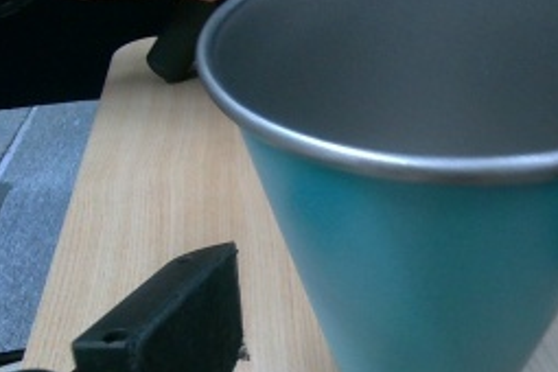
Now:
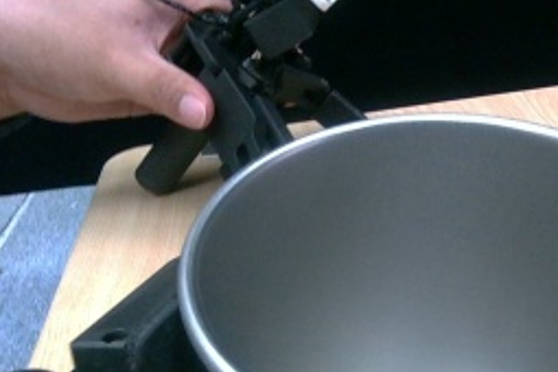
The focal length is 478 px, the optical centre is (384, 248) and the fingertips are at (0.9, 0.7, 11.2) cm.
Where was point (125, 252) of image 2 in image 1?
[143, 133]
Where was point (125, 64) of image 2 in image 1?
out of view
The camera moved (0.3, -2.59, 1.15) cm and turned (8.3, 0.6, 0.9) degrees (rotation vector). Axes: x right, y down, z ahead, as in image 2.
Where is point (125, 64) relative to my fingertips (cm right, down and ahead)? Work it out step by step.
Same point in image 1: out of view, so can't triangulate
Depth ≈ 22.1 cm
Right of the camera ≈ -12.1 cm
Down from the camera ≈ -8.6 cm
Offset = (right, down, depth) - fingertips = (-12.1, -8.6, 22.1) - (0.9, 0.7, 11.2) = (-13.0, -9.3, 10.9) cm
If I closed now, would that point be between the fingertips? no
